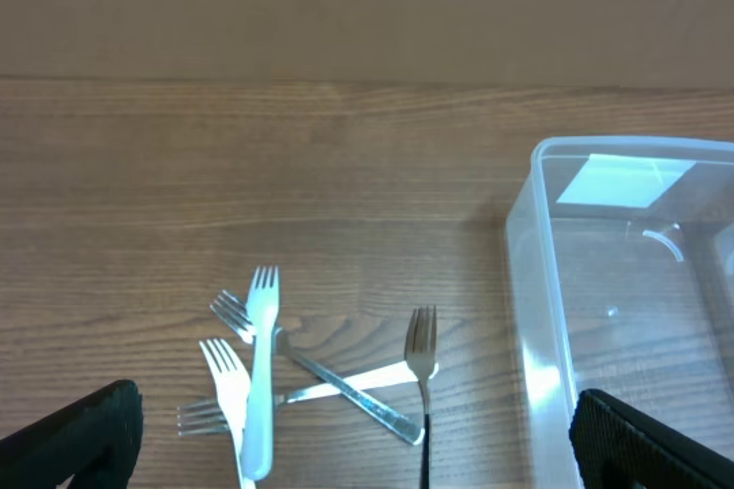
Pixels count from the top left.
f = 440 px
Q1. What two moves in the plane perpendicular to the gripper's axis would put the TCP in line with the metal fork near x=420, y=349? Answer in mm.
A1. Right: 48 mm, down: 156 mm

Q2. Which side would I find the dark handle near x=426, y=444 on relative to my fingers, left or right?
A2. Right

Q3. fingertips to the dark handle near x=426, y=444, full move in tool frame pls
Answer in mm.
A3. Right: 49 mm, down: 199 mm, forward: 155 mm

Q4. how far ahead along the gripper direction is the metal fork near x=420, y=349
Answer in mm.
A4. 209 mm

